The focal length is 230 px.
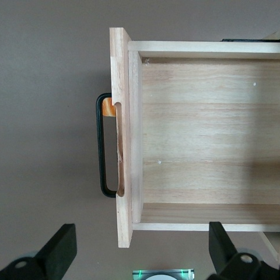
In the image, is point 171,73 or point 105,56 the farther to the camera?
point 105,56

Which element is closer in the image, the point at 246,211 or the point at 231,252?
the point at 231,252

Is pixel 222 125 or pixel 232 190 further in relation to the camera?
pixel 232 190

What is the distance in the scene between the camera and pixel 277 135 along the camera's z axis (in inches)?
14.85

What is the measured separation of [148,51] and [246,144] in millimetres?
233

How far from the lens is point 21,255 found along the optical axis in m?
0.73

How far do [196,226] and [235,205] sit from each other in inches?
4.12

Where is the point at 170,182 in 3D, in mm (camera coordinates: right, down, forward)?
(57, 78, 415)

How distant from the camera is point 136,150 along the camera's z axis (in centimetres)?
34.0

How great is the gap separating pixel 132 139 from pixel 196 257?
549 millimetres

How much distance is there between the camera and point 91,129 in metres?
0.63

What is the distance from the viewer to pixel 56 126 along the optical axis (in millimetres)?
634

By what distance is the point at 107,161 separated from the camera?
0.64m

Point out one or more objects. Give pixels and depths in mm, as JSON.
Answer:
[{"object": "drawer", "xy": [214, 134], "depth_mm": 388}, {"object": "handle", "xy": [103, 146], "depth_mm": 359}]

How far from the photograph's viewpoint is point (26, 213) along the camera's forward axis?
2.293 ft

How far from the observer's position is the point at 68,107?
61.9cm

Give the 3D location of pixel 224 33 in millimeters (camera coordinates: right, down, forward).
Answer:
(208, -261, 540)

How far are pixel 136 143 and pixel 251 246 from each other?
573 mm
